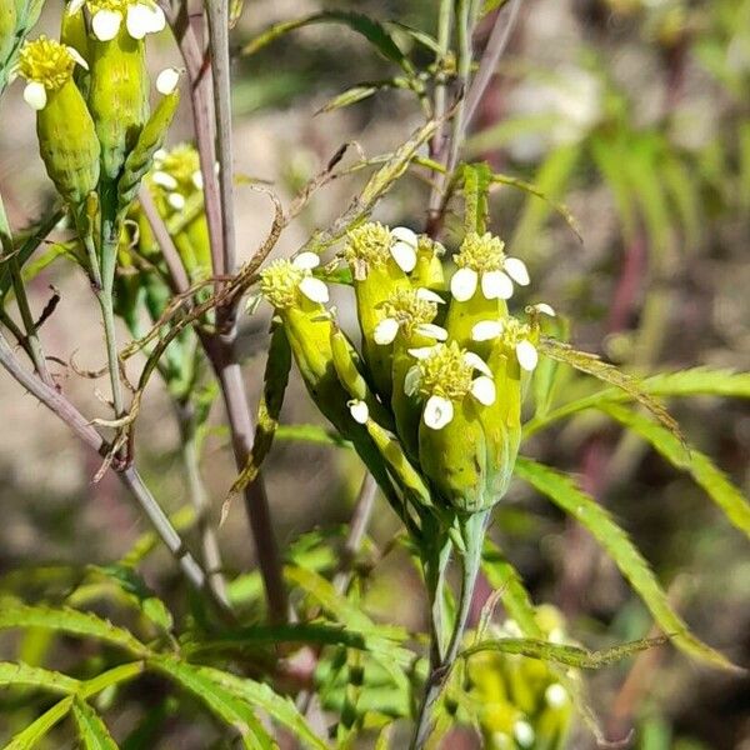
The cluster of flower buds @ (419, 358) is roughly 1.5 cm across.
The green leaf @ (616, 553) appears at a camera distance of 10.2 cm.
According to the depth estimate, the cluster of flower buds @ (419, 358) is 8.7 cm from the camera.
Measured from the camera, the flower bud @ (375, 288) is 9.0 cm away.
